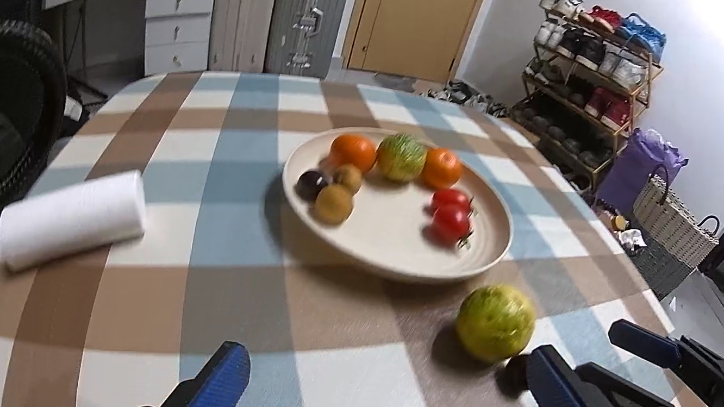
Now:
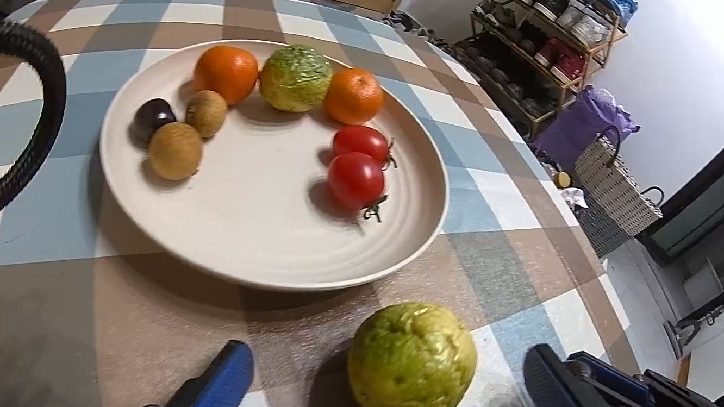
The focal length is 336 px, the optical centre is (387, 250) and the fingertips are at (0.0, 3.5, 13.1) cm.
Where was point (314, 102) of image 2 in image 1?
[416, 173]
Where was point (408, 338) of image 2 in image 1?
[492, 297]
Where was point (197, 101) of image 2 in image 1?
[343, 172]
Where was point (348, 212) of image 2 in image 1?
[448, 244]
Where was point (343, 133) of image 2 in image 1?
[438, 193]
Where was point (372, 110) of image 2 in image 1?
[455, 177]
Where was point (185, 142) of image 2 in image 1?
[345, 197]
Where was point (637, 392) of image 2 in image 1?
[665, 349]
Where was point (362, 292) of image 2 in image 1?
[461, 290]
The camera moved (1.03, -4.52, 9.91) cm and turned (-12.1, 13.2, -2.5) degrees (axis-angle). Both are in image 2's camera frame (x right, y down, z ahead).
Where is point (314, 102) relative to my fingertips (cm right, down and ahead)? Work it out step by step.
In image 1: (416, 173)
Lens distortion: too large to triangulate
Depth by eye ≈ 20.9 cm
Right of the camera ≈ -4.9 cm
Down from the camera ≈ -10.1 cm
Offset = (right, down, depth) - fingertips = (-4.9, -10.1, 20.9) - (0.0, 3.5, 13.1) = (-4.9, -13.6, 7.8) cm
Between the fingers? no
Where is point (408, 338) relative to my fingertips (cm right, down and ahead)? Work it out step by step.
In image 1: (492, 297)
Lens distortion: small
Corrected for the turn = (492, 297) rotated by (12.1, -13.2, 2.5) degrees = (410, 228)
Disparity in y = 228 - 338 = -110 px
Pixels from centre = 228 - 250 = -22 px
Depth = (focal length × move down - pixels from centre × move ahead) / disparity = (336 × (-4.52) - (-22) × 9.91) / (-110) = (-1518.72 - (-218.02)) / (-110) = -1300.7 / (-110) = 11.8 cm
Right of the camera = (x - centre x) × depth / focal length = (408 - 387) × 11.8 / 336 = 0.7 cm
Down from the camera = (y - centre y) × depth / focal length = (338 - 250) × 11.8 / 336 = 3.1 cm
Offset = (right, down, depth) - fingertips = (0.7, 3.1, 11.8) - (0.0, 3.5, 13.1) = (0.7, -0.4, -1.3) cm
Between the fingers? yes
